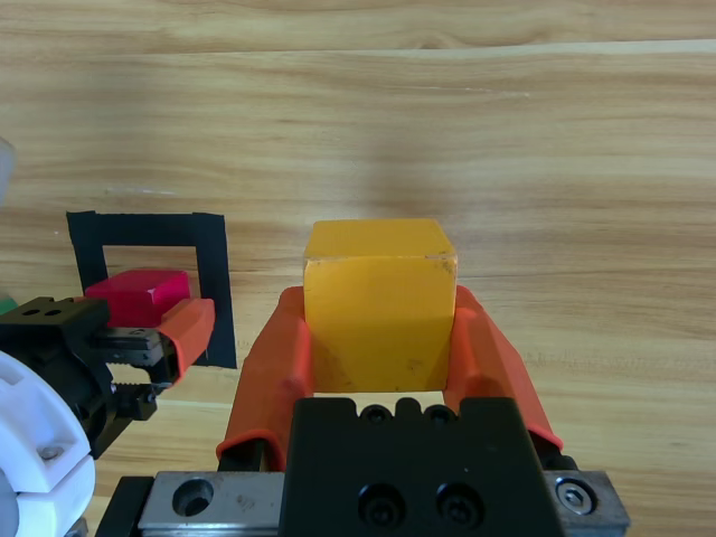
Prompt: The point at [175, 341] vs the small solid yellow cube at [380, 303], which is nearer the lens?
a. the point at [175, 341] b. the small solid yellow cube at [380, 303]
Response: b. the small solid yellow cube at [380, 303]

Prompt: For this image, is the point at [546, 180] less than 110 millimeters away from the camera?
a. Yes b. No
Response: b. No

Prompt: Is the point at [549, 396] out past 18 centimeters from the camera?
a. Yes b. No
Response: a. Yes

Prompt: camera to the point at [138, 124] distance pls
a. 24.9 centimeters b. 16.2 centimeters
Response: a. 24.9 centimeters

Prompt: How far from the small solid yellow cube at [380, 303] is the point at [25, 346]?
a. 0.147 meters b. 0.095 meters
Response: a. 0.147 meters

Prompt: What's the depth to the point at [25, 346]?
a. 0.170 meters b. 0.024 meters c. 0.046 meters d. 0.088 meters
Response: a. 0.170 meters

